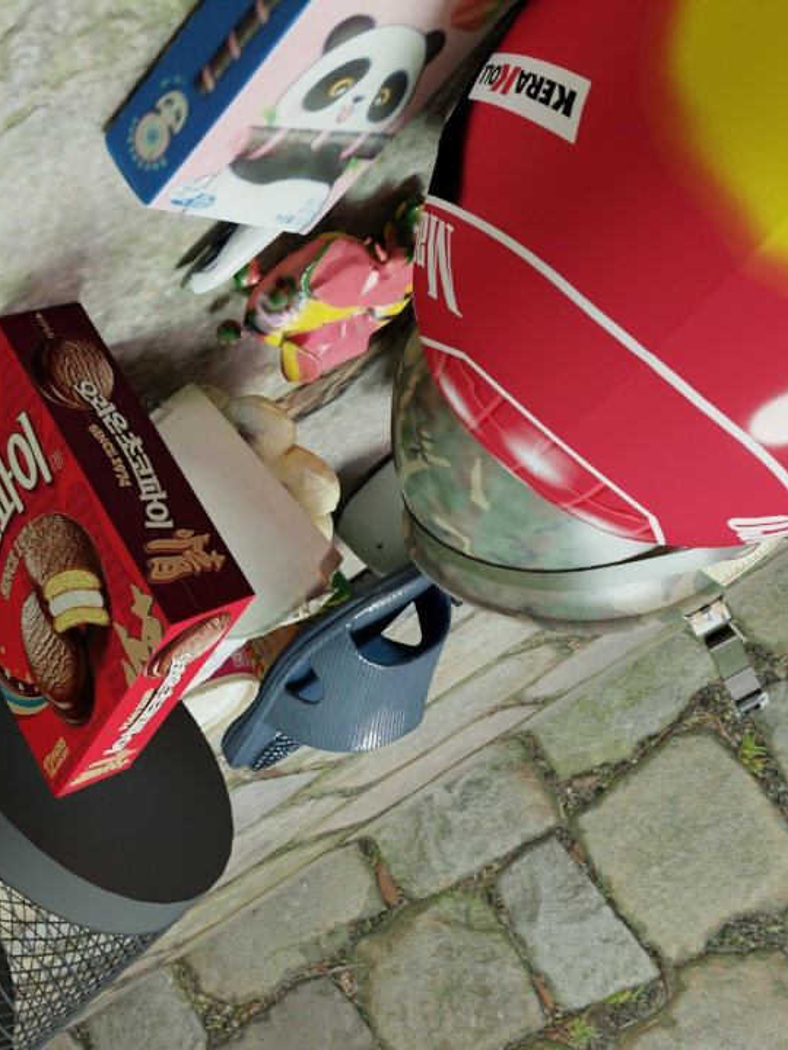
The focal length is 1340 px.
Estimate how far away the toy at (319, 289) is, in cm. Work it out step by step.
Edge pixels: (219, 341), (412, 261)
Physical span ≈ 8.6 cm
Span in pixels = √((412 - 219)² + (341 - 261)²) = 209 px
Depth = focal length × physical span / span in pixels = 1340 × 8.6 / 209 = 55.1 cm
